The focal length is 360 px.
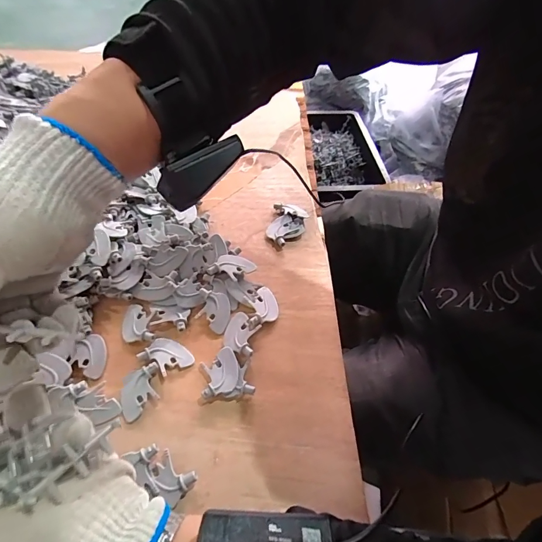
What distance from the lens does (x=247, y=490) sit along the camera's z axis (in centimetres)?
28.0

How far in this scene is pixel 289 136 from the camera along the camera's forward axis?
0.581m

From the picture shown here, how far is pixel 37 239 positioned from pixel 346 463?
0.273 meters

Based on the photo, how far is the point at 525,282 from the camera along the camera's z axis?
0.753 feet

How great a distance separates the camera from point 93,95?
21.2 cm

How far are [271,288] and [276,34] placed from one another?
232 millimetres

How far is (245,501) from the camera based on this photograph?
0.905 feet

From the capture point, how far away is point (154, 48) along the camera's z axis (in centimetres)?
22.4

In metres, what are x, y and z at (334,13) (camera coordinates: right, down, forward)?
(0.043, -0.175, 0.247)

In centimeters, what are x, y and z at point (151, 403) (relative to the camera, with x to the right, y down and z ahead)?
(-10.3, 11.4, 31.2)

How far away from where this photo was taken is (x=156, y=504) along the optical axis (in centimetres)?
23.5

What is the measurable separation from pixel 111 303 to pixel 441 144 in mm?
1183

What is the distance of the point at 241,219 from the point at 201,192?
0.193m

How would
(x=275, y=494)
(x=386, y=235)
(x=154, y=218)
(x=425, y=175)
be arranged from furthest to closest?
(x=425, y=175)
(x=386, y=235)
(x=154, y=218)
(x=275, y=494)

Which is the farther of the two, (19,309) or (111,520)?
(19,309)

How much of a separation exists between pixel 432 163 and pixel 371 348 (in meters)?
0.979

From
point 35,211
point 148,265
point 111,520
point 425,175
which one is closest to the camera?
point 35,211

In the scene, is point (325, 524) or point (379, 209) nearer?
point (325, 524)

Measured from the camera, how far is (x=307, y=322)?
37.3 centimetres

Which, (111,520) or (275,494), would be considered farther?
(275,494)

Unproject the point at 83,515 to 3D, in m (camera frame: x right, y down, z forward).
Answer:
(-0.105, 0.137, 0.203)

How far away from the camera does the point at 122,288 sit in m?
0.367

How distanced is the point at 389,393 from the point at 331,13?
36.0 cm
